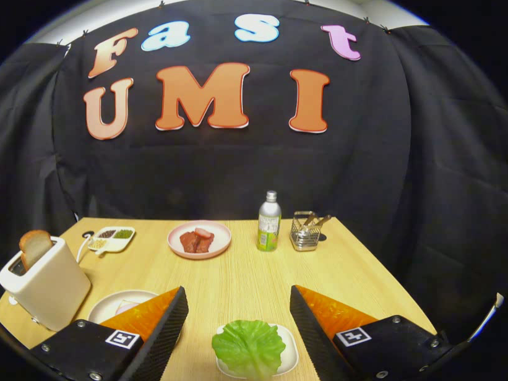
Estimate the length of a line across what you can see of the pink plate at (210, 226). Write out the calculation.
True size: about 20.5 cm
Edges: (167, 239), (230, 239)
Size in pixels = 230 - 167 = 63 px
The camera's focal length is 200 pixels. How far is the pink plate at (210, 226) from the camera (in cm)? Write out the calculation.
Distance from the camera = focal length * true size / size in pixels = 200 * 20.5 / 63 = 65.1 cm
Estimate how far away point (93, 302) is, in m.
0.33
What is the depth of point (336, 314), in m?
0.09
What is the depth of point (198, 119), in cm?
69.5
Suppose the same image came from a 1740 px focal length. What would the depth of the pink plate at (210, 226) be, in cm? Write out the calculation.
Distance from the camera = focal length * true size / size in pixels = 1740 * 20.5 / 63 = 566.2 cm
